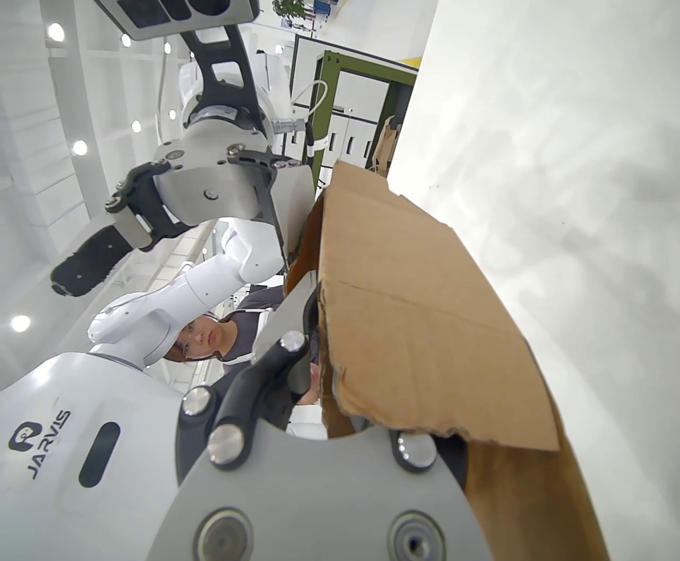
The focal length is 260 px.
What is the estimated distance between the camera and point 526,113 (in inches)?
10.24

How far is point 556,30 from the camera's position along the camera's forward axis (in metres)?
0.221

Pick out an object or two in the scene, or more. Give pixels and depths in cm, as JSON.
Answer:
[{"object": "carton", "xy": [425, 330], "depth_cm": 7.6}]

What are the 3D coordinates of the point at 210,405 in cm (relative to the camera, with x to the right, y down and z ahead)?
(-3.5, 3.9, 6.8)

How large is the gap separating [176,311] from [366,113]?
134.2 cm

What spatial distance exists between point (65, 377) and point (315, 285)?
414 millimetres

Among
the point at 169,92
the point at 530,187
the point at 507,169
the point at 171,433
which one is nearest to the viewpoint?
the point at 530,187

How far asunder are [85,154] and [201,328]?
5.077 meters

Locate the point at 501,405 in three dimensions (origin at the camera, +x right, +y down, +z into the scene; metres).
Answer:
(0.046, 0.038, 0.065)

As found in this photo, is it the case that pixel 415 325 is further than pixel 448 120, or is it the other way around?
pixel 448 120

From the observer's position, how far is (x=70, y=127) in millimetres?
3446

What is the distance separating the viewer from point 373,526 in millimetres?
45

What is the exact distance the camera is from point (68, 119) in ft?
11.088

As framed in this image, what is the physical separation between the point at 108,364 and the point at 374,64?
0.908 metres

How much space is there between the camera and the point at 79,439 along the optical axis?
249 millimetres

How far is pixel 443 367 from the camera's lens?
6.9 cm

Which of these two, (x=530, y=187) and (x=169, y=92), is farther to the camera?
(x=169, y=92)

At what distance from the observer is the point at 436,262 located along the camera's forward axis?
0.105 meters
